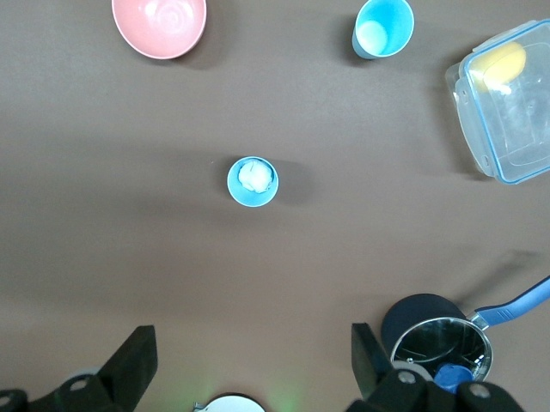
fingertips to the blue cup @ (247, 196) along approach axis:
37.9 cm
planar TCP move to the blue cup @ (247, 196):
Left 3.4 cm and up 3.3 cm
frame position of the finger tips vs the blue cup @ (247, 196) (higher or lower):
Lower
